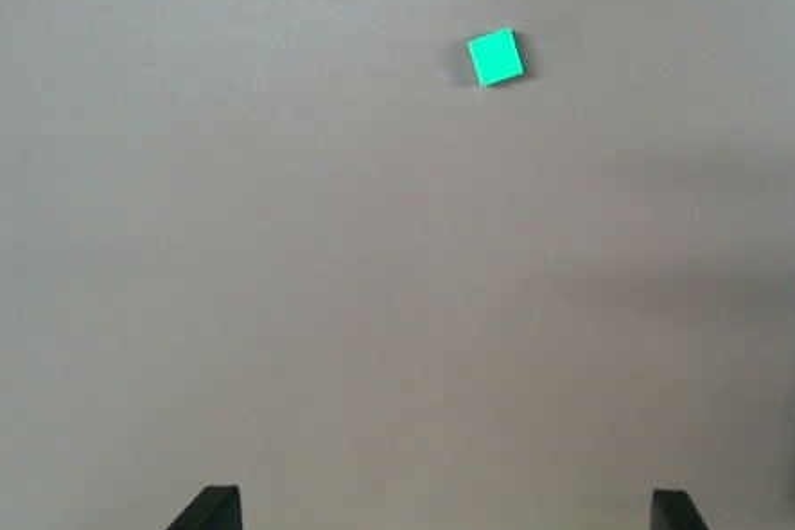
the green cube est. width (inches) ... 1.4
the green cube depth from viewpoint (inches) ... 21.5
